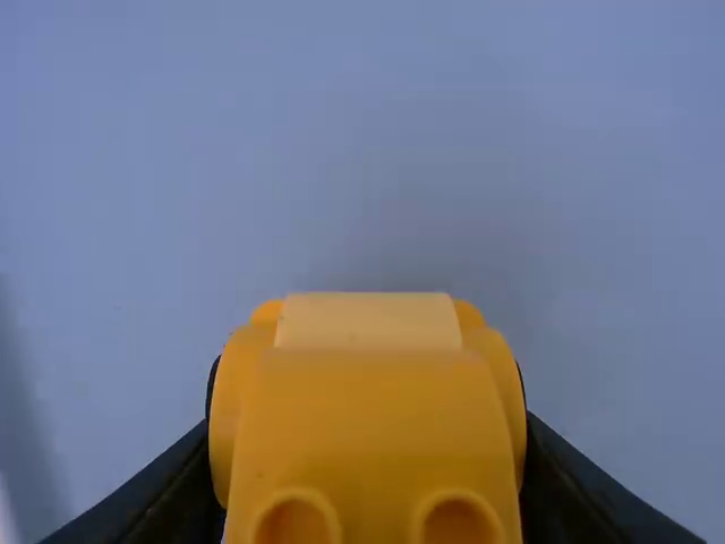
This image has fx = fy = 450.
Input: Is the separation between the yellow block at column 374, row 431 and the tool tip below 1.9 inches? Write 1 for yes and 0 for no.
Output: 1
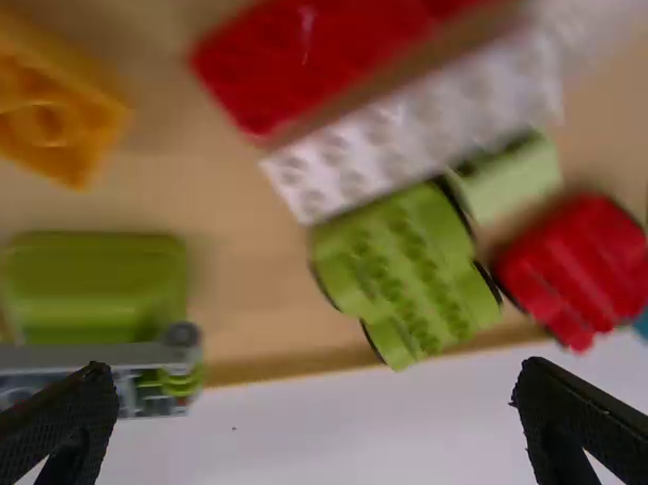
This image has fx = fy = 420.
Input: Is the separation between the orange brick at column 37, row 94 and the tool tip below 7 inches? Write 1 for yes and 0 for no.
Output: 1
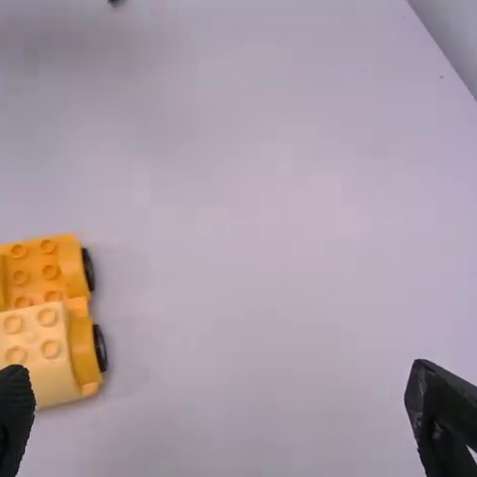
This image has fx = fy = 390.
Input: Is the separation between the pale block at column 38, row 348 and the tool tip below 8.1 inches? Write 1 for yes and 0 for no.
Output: 1
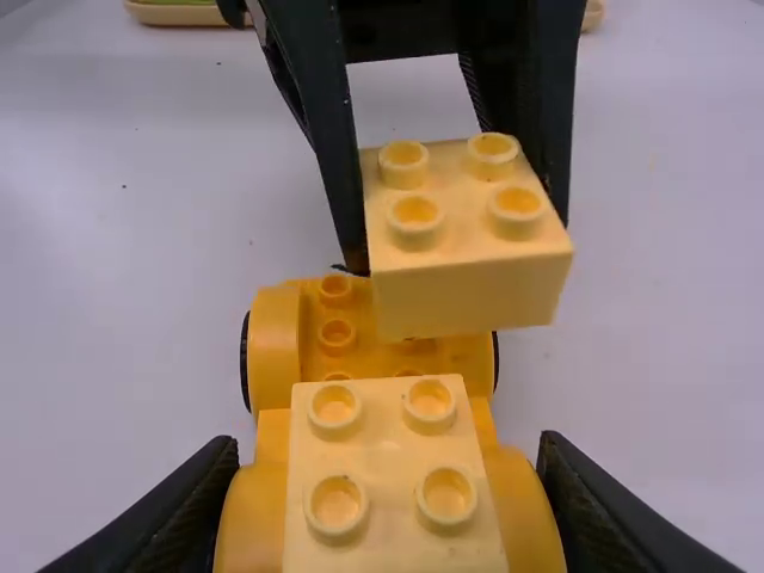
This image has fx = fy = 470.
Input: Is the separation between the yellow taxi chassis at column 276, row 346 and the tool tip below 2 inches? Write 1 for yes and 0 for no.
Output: 1
